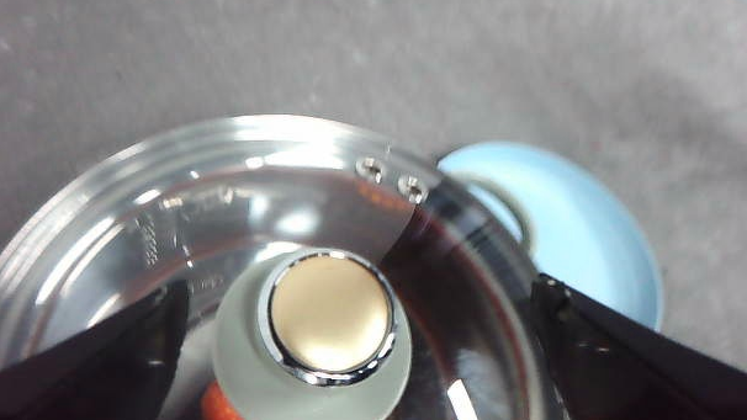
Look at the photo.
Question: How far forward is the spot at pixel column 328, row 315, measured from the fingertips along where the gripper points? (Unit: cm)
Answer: About 3.8 cm

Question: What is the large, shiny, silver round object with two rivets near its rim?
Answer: A metal pot

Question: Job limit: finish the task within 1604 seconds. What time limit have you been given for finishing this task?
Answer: The time limit is 1604 seconds.

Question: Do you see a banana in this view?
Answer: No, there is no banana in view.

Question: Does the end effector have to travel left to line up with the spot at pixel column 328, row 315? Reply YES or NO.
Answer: YES

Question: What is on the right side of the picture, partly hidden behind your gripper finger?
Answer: It is a round, light blue object that looks like a plate or lid.

